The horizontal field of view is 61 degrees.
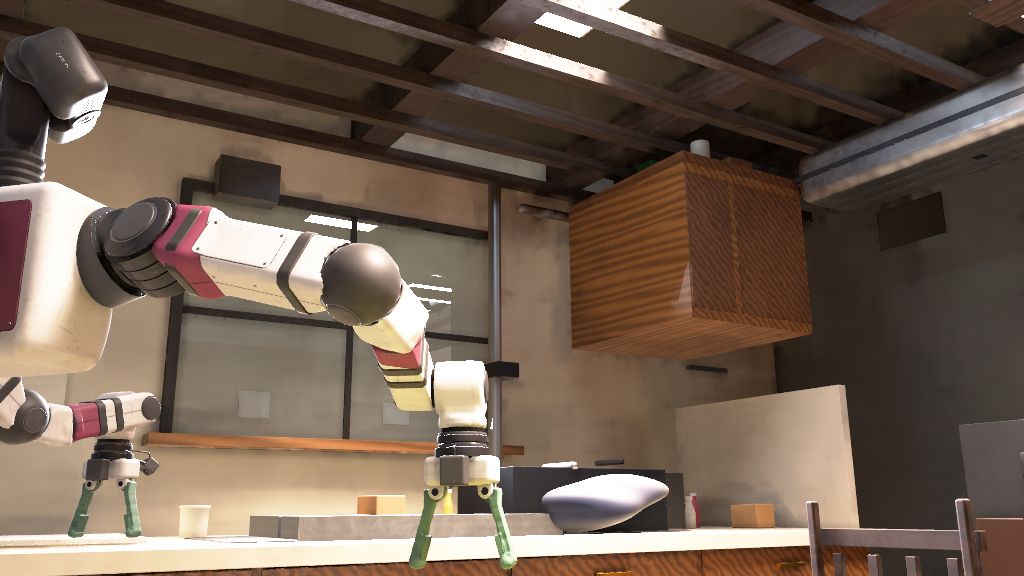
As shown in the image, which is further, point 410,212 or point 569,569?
point 410,212

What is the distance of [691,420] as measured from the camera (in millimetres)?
5174

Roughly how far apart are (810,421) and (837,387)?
23.8cm

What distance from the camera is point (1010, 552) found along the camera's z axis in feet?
11.33

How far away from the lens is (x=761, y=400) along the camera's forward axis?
472.9cm

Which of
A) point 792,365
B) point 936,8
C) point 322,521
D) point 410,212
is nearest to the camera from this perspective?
point 322,521

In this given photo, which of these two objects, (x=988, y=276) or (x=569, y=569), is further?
(x=988, y=276)

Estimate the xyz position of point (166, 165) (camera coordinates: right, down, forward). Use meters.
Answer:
(-1.693, -0.600, 4.263)

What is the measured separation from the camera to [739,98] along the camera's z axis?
4253 millimetres

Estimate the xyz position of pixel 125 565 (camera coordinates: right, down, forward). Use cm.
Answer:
(-106.4, 76.4, 239.4)

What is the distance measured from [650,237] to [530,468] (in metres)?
1.53

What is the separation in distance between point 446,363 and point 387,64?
3.02 meters

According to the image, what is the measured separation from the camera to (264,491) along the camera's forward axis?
13.692 ft

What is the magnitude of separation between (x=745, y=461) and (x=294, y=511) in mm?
2404

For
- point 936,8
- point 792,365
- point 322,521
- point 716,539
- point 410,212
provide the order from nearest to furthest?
point 322,521 < point 716,539 < point 936,8 < point 410,212 < point 792,365

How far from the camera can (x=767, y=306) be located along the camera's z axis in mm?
4456

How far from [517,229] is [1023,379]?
2.93m

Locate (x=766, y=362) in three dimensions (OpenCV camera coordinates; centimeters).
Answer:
(180.7, 52.9, 617.7)

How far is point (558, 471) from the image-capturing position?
3.61m

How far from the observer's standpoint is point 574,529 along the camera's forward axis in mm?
3518

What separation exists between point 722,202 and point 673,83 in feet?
2.27

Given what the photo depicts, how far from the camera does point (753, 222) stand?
4539 millimetres

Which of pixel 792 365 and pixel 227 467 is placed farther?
pixel 792 365
